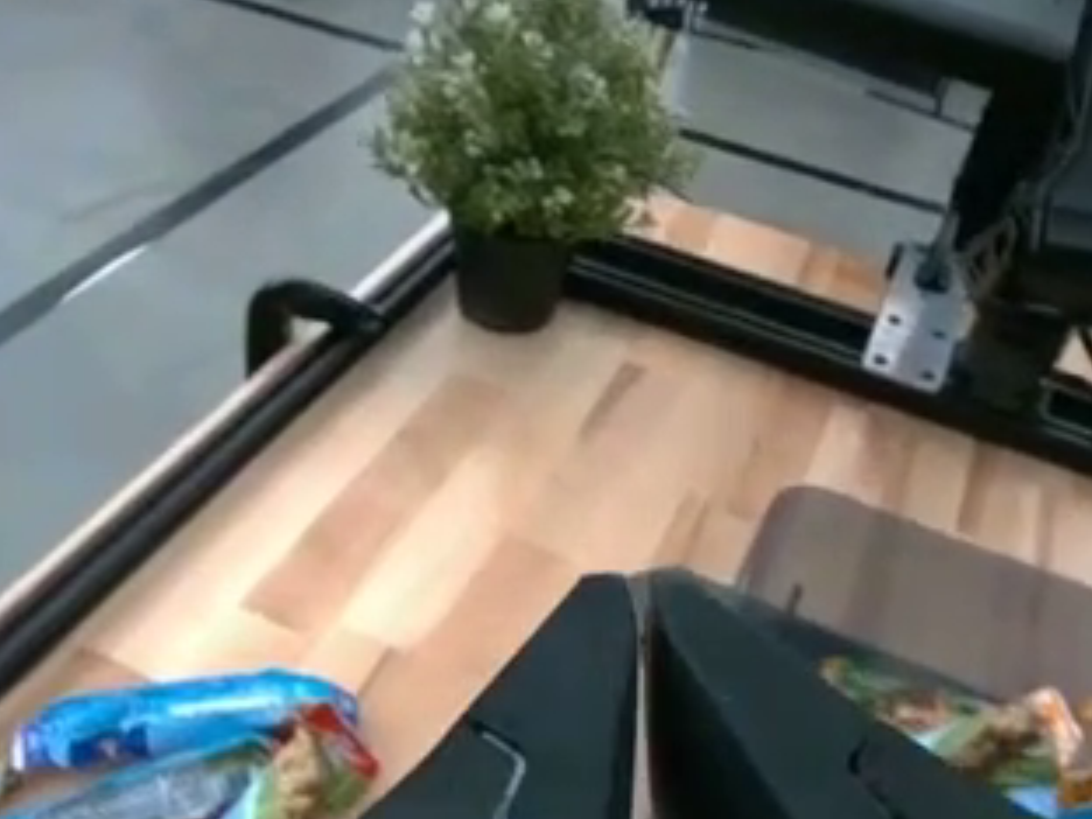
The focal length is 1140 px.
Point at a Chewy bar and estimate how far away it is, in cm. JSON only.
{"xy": [155, 719], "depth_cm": 45.6}
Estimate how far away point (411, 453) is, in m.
0.631
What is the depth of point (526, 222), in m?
0.639
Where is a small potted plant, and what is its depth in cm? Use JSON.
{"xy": [530, 138], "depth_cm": 61.3}
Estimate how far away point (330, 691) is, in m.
0.479
